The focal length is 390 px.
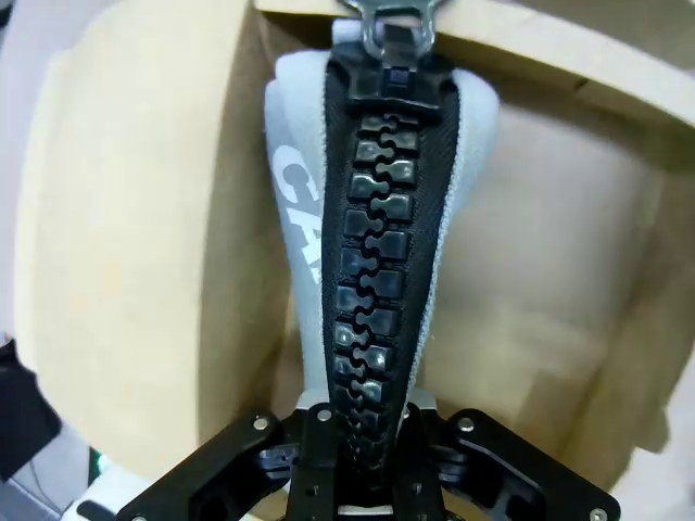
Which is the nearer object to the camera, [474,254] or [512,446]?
[512,446]

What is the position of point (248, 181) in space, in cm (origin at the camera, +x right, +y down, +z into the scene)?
(-3.8, -3.3, 14.5)

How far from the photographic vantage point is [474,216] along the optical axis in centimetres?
19.9

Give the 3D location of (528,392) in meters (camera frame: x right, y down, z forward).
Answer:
(0.110, 0.075, 0.216)

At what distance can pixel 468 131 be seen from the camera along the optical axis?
0.087m

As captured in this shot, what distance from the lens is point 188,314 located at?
0.142m

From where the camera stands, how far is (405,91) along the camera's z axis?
81mm

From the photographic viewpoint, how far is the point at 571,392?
8.16 inches

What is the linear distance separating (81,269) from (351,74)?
0.468 ft

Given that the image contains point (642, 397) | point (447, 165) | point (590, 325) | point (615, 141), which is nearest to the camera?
point (447, 165)

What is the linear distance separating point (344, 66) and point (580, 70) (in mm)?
81

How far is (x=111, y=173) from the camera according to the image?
0.136 meters

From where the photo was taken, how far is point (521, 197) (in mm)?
193

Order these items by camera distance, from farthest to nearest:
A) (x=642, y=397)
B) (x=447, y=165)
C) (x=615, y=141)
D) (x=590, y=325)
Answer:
(x=590, y=325) > (x=615, y=141) > (x=642, y=397) > (x=447, y=165)

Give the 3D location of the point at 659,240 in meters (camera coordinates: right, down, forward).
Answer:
(0.153, -0.014, 0.151)

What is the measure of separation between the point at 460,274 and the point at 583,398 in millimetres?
109

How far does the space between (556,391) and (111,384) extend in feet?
0.808

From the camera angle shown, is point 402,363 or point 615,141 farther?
point 615,141

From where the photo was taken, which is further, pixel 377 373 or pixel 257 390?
pixel 257 390

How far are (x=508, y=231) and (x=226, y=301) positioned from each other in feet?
0.477

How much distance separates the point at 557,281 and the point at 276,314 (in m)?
0.155

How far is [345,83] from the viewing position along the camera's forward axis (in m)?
0.085

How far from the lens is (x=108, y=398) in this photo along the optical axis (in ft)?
0.524
